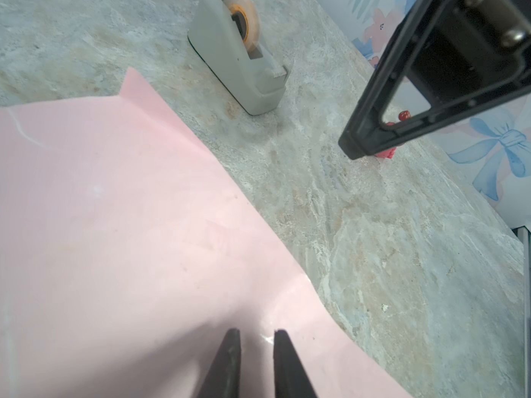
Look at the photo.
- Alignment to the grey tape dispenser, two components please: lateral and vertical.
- 2.4 centimeters to the left; 9.4 centimeters up
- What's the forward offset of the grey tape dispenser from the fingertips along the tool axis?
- 22.4 centimeters
